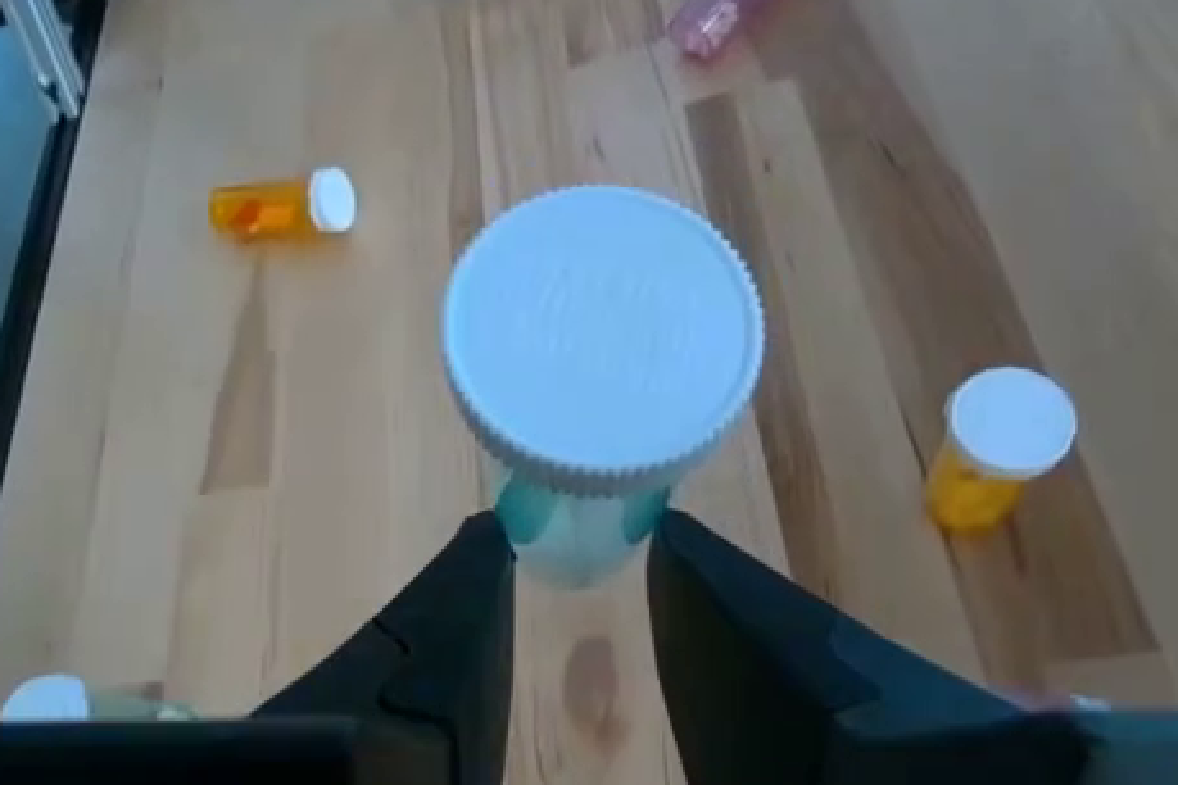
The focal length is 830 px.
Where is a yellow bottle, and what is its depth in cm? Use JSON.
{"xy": [1012, 414], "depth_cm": 19.2}
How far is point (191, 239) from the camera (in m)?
0.387
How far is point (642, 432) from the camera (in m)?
0.066
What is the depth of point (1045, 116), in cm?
28.7
